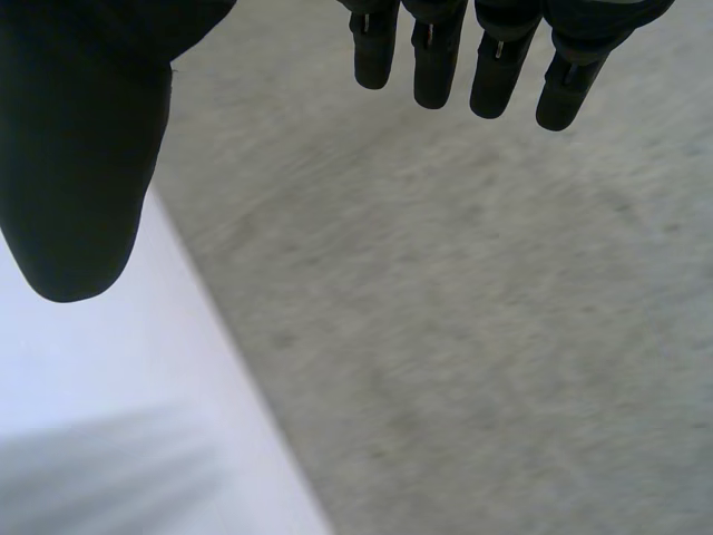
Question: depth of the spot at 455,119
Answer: 0.654 m

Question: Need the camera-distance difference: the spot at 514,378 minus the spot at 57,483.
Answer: 0.307 m

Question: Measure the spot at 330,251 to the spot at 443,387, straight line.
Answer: 0.249 m

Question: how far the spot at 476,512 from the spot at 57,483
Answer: 0.477 m

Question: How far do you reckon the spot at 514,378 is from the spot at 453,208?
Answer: 0.245 m

